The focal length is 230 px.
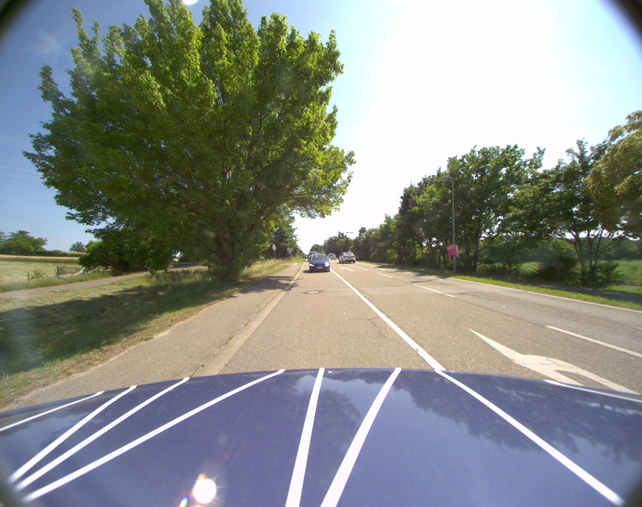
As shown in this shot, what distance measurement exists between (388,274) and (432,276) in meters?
3.07

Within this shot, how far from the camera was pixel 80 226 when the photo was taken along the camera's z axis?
965 centimetres

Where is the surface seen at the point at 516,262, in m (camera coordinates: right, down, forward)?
(14.50, 0.50, 16.86)

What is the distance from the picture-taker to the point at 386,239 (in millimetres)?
44320

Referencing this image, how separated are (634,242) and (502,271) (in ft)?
25.2

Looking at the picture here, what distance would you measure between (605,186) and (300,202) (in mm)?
13233

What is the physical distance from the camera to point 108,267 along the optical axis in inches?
1134

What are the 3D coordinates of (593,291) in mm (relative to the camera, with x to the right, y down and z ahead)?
(12752, 1670, 10601)

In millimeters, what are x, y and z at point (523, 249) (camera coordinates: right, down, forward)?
(15031, -521, 16846)

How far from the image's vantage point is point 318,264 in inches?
737

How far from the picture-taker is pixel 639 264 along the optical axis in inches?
874

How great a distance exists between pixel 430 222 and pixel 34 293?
3411 centimetres

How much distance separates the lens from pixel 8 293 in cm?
1843

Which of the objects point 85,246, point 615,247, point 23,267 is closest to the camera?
point 615,247

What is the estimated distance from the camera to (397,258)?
3583 cm

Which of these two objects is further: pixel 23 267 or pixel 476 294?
pixel 23 267

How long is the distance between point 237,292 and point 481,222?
20756mm

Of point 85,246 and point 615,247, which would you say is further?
point 85,246

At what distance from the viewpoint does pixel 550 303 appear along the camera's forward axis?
22.5ft

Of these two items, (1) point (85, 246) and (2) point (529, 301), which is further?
(1) point (85, 246)

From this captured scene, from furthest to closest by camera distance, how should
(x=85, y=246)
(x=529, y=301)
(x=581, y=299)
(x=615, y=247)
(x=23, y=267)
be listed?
(x=23, y=267) → (x=85, y=246) → (x=615, y=247) → (x=581, y=299) → (x=529, y=301)

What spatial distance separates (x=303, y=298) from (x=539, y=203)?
17131 mm

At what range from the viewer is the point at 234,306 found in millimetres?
7237
